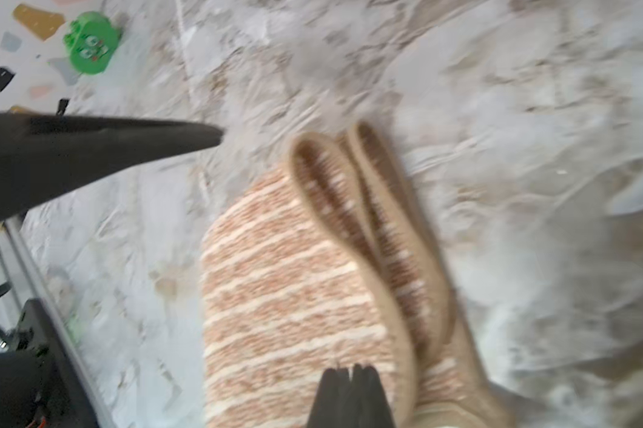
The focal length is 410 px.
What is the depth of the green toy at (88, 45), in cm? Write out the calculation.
Actual span ≈ 6.5 cm
Edges: (76, 69), (104, 15)
Apparent span = √((104 − 76)² + (69 − 15)²) = 61 px
Depth = focal length × actual span ÷ apparent span = 410 × 6.5 ÷ 61 = 43.7 cm
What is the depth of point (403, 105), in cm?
20.8
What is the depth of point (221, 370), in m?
0.19
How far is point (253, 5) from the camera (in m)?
0.32
